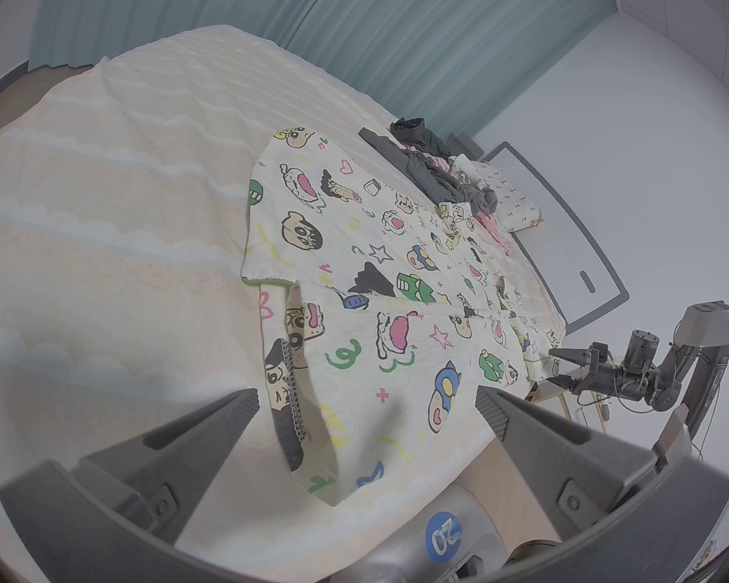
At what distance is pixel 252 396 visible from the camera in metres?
0.091

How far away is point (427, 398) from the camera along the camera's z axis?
0.137 m

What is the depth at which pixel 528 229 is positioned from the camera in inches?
53.12

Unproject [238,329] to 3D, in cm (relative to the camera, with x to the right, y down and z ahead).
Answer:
(-6.9, 2.1, 11.6)

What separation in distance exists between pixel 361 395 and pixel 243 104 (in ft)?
1.248

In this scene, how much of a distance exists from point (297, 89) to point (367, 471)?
654 millimetres

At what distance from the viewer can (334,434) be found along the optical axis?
9.4cm

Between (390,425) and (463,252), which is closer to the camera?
(390,425)

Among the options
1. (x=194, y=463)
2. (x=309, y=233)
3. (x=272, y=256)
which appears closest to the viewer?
(x=194, y=463)

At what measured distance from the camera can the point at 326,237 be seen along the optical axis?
0.198 metres

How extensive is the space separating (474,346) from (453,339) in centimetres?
5.2

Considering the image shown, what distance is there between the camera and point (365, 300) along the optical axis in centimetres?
15.5

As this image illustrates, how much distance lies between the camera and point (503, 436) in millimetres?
72

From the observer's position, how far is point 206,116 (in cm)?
18.1

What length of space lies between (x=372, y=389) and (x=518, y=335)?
34.1cm

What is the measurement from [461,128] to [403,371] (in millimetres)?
2255

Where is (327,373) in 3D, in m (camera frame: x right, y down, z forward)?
(-0.018, 0.041, 0.112)

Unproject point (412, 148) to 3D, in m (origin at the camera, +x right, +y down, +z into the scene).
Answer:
(0.163, -0.483, 0.689)

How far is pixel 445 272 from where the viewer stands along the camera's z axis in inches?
12.67

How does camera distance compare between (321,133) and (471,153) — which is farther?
(471,153)

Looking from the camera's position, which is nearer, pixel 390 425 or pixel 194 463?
pixel 194 463

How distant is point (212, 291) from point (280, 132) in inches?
8.66

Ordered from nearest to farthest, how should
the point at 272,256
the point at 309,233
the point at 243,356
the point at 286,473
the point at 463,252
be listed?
the point at 286,473, the point at 243,356, the point at 272,256, the point at 309,233, the point at 463,252
